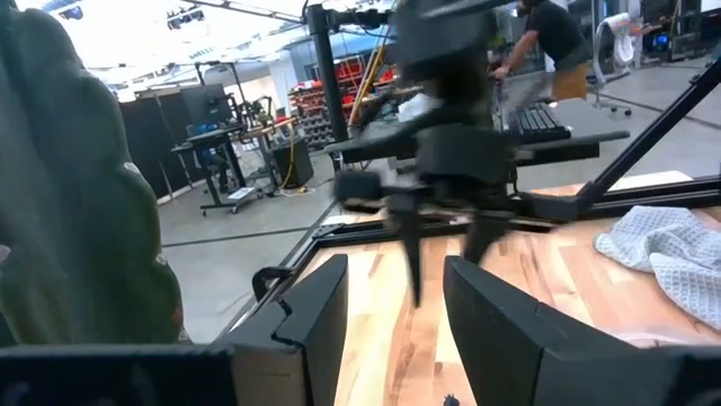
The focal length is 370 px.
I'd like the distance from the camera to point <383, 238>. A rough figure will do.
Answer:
Close to 100 centimetres.
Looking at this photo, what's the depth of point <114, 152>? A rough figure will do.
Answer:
That's 15 centimetres.
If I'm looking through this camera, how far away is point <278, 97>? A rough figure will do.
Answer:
The camera is 561 centimetres from point <278, 97>.
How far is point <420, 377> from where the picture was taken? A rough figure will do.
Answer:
I'd estimate 52 centimetres.
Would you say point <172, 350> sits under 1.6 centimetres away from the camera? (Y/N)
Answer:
N
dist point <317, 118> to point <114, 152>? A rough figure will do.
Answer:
Around 570 centimetres.
